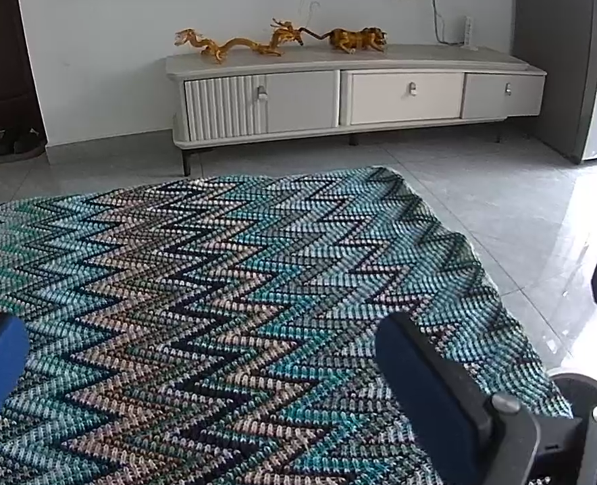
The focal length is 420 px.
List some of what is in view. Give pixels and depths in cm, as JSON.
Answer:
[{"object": "zigzag cloth", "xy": [209, 346], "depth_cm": 31.7}]

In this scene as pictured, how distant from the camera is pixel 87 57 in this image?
141.1cm

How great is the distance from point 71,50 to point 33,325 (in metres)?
1.52

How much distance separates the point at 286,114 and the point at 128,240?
1.19 metres

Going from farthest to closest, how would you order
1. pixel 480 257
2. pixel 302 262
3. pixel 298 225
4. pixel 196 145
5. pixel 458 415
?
pixel 196 145, pixel 480 257, pixel 298 225, pixel 302 262, pixel 458 415

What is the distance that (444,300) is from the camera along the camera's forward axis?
1.186 feet

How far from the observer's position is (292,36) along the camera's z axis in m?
1.50

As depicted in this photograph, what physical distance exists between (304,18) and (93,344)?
64.54 inches

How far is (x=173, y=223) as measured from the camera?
44.8 centimetres

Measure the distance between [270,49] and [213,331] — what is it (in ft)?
4.69

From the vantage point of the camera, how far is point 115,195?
48.7 centimetres

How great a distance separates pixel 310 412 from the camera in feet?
0.90

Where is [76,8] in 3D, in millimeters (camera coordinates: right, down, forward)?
(-844, -928, 1277)

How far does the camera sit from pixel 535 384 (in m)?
0.28

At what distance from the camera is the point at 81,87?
1.48 meters

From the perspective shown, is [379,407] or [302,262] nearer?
[379,407]

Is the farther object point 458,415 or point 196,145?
point 196,145

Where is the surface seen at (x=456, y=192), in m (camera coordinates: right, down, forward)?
(0.610, -0.172, 1.494)
